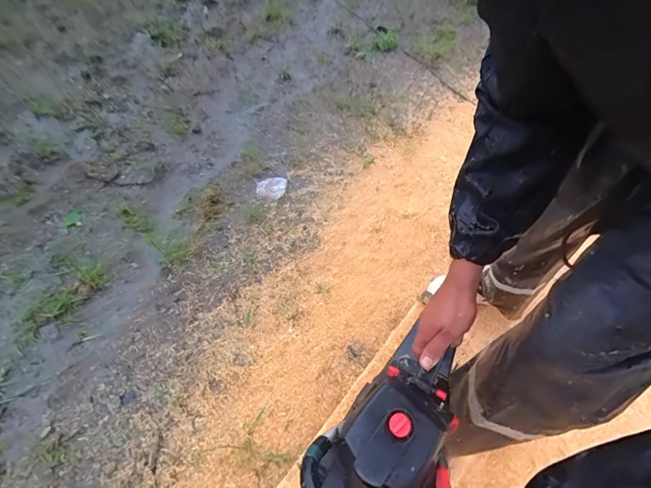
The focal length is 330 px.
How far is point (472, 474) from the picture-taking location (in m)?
0.866

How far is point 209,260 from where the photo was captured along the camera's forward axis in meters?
1.322

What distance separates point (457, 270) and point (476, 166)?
0.148 metres

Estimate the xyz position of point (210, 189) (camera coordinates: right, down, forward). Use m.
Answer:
(-0.534, -0.252, 1.542)

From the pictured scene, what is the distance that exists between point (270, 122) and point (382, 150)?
700 mm

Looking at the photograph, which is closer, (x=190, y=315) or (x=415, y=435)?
(x=415, y=435)

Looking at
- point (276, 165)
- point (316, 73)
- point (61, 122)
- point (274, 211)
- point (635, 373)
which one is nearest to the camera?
point (635, 373)

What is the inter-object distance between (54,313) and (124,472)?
24.39 inches

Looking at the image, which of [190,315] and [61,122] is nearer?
[190,315]

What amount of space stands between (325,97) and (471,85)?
3.711 feet

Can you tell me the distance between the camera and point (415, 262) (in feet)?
4.168

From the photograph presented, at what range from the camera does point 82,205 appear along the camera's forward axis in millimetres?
1491

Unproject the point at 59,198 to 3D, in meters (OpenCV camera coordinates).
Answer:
(-1.212, -0.208, 1.518)

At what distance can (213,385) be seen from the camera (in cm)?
102.2

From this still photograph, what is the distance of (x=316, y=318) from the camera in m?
1.147

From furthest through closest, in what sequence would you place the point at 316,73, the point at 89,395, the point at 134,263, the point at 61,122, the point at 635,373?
the point at 316,73 > the point at 61,122 > the point at 134,263 > the point at 89,395 > the point at 635,373

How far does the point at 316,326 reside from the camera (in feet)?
3.706

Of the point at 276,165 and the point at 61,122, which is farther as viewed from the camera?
the point at 61,122

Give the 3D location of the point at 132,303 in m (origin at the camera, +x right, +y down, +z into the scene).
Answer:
(-0.712, 0.219, 1.231)

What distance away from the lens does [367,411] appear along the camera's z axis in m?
0.442

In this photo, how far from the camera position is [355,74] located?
2.572 meters

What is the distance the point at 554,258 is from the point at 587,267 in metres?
0.379

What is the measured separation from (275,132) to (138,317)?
4.036ft
